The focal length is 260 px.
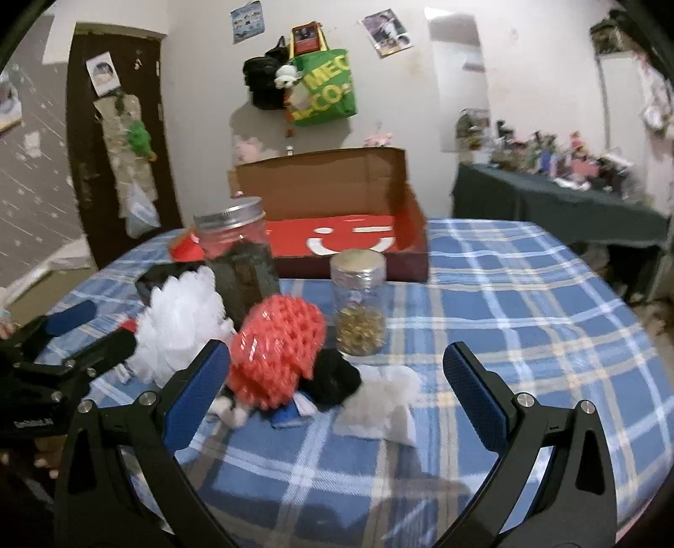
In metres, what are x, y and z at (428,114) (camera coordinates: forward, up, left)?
(1.121, 0.807, -0.490)

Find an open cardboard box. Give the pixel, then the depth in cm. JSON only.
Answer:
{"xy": [350, 228], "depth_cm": 46.7}

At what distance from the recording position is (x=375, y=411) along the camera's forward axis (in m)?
0.145

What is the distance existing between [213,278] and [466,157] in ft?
4.563

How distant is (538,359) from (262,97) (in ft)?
4.660

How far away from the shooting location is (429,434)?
0.430ft

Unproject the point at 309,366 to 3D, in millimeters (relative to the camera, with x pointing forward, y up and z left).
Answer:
(152, -60, 16)

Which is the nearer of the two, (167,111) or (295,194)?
(295,194)

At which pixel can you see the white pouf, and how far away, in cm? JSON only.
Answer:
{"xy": [181, 329], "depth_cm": 13.9}

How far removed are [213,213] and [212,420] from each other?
0.148m

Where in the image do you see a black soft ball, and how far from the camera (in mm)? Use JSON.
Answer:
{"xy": [335, 382], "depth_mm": 155}

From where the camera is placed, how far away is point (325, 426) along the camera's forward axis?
0.148 meters

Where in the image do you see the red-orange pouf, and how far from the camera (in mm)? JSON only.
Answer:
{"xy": [276, 358], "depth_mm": 140}

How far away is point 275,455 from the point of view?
0.424 feet

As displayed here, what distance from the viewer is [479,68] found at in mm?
919

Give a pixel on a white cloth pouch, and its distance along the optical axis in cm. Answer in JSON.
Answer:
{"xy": [379, 401], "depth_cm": 15.1}

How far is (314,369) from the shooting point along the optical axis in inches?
6.37

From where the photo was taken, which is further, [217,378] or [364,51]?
[364,51]

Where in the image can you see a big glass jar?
(238, 261)

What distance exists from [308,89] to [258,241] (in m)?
1.150

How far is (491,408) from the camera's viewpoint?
62mm

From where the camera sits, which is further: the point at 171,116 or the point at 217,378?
the point at 171,116

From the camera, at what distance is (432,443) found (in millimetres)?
125
